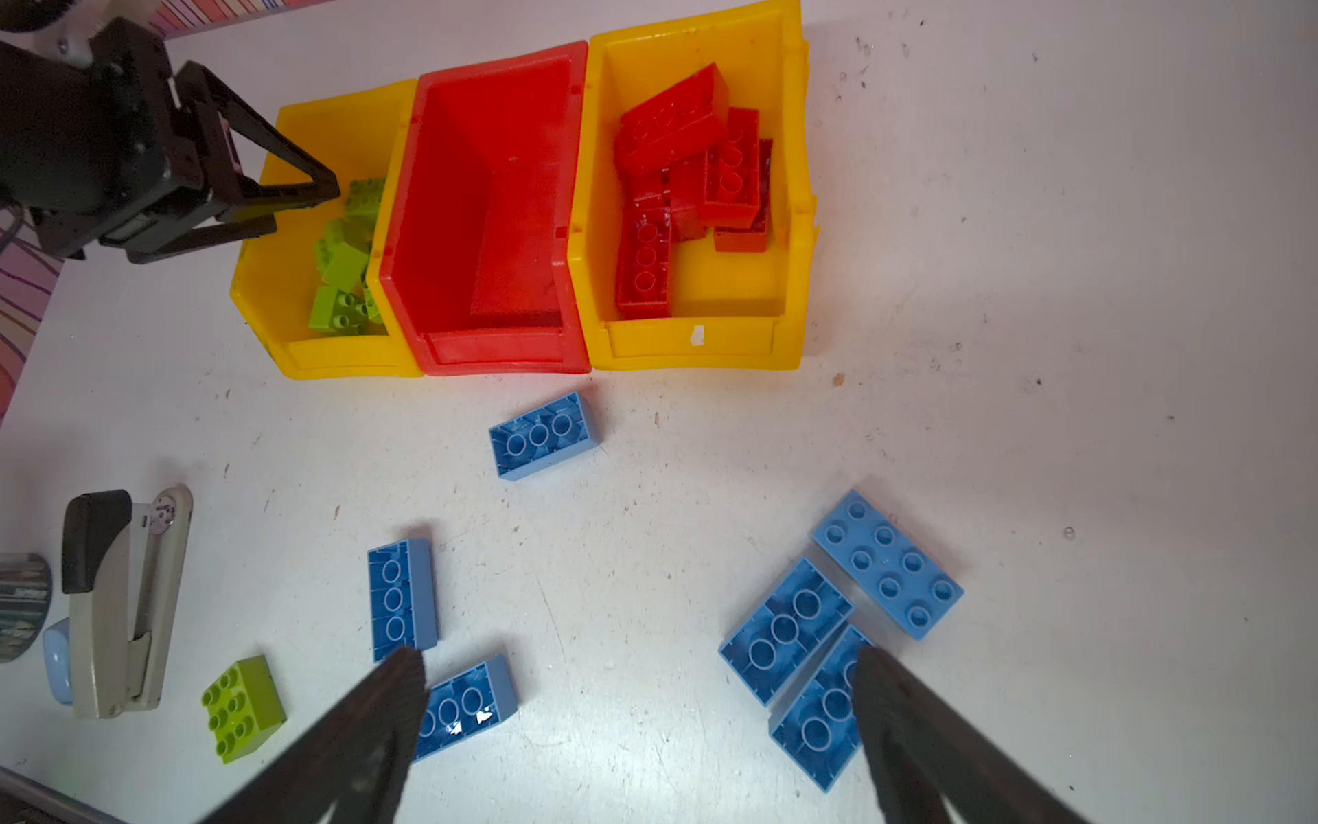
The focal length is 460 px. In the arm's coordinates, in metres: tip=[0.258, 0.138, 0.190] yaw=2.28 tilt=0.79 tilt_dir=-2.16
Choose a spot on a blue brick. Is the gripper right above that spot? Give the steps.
Blue brick: at (858, 536)
Spot straight below the gripper: (713, 597)
Offset right in the image ~ 0.076 m
Offset up in the image ~ 0.030 m
Image right, in the arm's axes = (cos(yaw), sin(yaw)) = (cos(2.28), sin(2.28)) = (-0.651, 0.759)
Image up, in the arm's axes = (-sin(yaw), cos(yaw)) = (-0.759, -0.651)
Move = offset right * image right + offset up * image up = 0.076 * (-0.651, 0.759) + 0.030 * (-0.759, -0.651) = (-0.072, 0.038) m
Goal = tip + move = (0.258, 0.138) + (-0.072, 0.038) = (0.186, 0.176) m
Length of the move = sqrt((-0.072)**2 + 0.038**2) = 0.081 m
Lined up (within 0.02 m)? 0.081 >= 0.02, so no
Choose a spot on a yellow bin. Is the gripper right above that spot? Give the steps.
Yellow bin: at (738, 296)
Spot straight below the gripper: (713, 597)
Offset right in the image ~ 0.026 m
Offset up in the image ~ 0.170 m
Image right, in the arm's axes = (cos(yaw), sin(yaw)) = (cos(2.28), sin(2.28)) = (-0.651, 0.759)
Image up, in the arm's axes = (-sin(yaw), cos(yaw)) = (-0.759, -0.651)
Move = offset right * image right + offset up * image up = 0.026 * (-0.651, 0.759) + 0.170 * (-0.759, -0.651) = (-0.146, -0.091) m
Goal = tip + move = (0.258, 0.138) + (-0.146, -0.091) = (0.112, 0.047) m
Length of the move = sqrt((-0.146)**2 + (-0.091)**2) = 0.172 m
Lined up (within 0.02 m)? 0.172 >= 0.02, so no
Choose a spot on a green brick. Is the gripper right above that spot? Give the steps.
Green brick: at (240, 702)
Spot straight below the gripper: (713, 597)
Offset right in the image ~ -0.306 m
Offset up in the image ~ -0.062 m
Image right, in the arm's axes = (cos(yaw), sin(yaw)) = (cos(2.28), sin(2.28)) = (-0.651, 0.759)
Image up, in the arm's axes = (-sin(yaw), cos(yaw)) = (-0.759, -0.651)
Move = offset right * image right + offset up * image up = -0.306 * (-0.651, 0.759) + (-0.062) * (-0.759, -0.651) = (0.246, -0.192) m
Goal = tip + move = (0.258, 0.138) + (0.246, -0.192) = (0.504, -0.054) m
Length of the move = sqrt(0.246**2 + (-0.192)**2) = 0.312 m
Lined up (within 0.02 m)? 0.312 >= 0.02, so no
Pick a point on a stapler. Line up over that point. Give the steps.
Stapler: at (107, 647)
Spot straight below the gripper: (713, 597)
Offset right in the image ~ -0.419 m
Offset up in the image ~ -0.033 m
Image right, in the arm's axes = (cos(yaw), sin(yaw)) = (cos(2.28), sin(2.28)) = (-0.651, 0.759)
Image up, in the arm's axes = (-sin(yaw), cos(yaw)) = (-0.759, -0.651)
Move = offset right * image right + offset up * image up = -0.419 * (-0.651, 0.759) + (-0.033) * (-0.759, -0.651) = (0.298, -0.297) m
Goal = tip + move = (0.258, 0.138) + (0.298, -0.297) = (0.556, -0.159) m
Length of the move = sqrt(0.298**2 + (-0.297)**2) = 0.421 m
Already lined up (within 0.02 m)? 0.421 >= 0.02, so no
